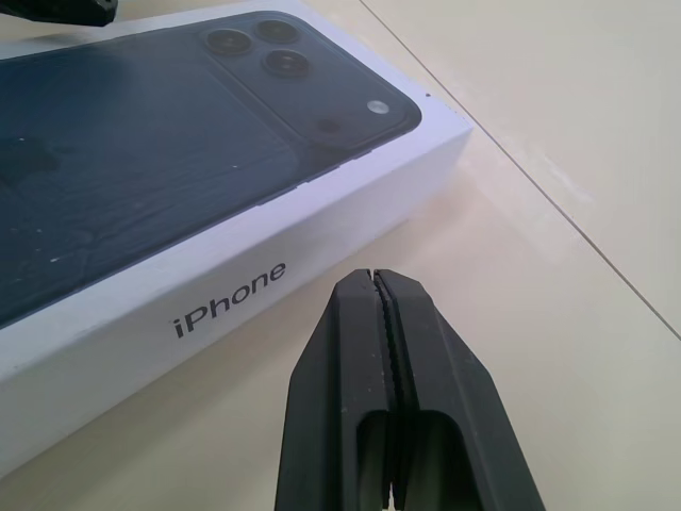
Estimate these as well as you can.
How far off is the surface at 467,256 from the surface at 411,313, in centimetres?
=> 11.0 centimeters
From where this photo was taken, how far away is the surface at 170,77, in centimetres?
=> 12.6 centimeters
What's the depth to the surface at 411,313, in centimetres?
=> 7.4 centimeters
Say the depth of the surface at 270,202. I need it in centimetres.
=> 10.3 centimeters
For this image, determine the depth of the surface at 462,137. I need it in centimetres.
=> 14.3 centimeters
closer one? the surface at 288,80 / the surface at 249,306
=> The surface at 249,306
